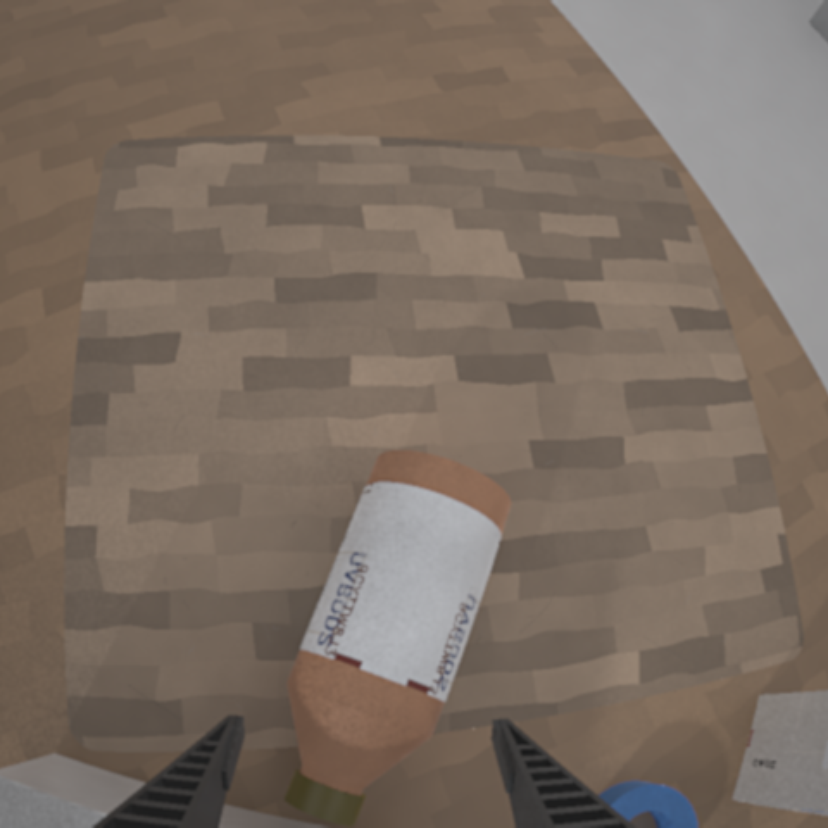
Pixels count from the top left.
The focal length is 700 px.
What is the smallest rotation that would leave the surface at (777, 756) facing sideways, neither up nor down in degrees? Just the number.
0

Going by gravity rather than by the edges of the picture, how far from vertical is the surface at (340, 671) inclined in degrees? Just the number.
62

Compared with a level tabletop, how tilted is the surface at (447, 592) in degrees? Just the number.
24

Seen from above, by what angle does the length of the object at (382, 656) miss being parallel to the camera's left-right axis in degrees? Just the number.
70

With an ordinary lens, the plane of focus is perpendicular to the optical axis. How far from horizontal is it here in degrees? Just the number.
24

